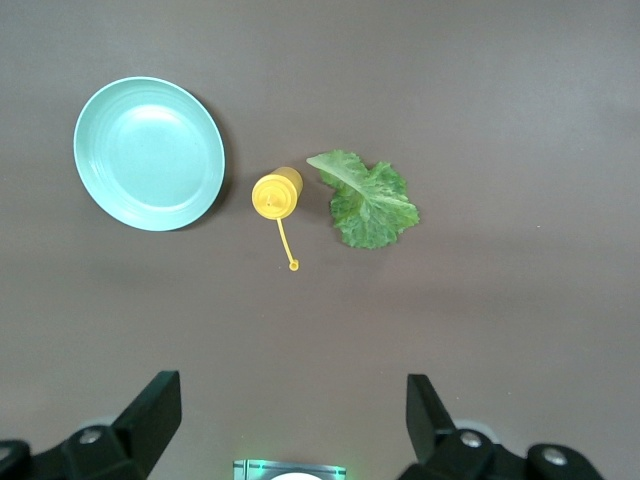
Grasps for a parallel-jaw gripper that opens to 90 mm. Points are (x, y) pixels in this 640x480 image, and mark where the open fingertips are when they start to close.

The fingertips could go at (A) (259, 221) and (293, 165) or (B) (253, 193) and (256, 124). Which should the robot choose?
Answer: A

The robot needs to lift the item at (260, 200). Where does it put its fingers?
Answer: [[252, 174], [301, 214]]

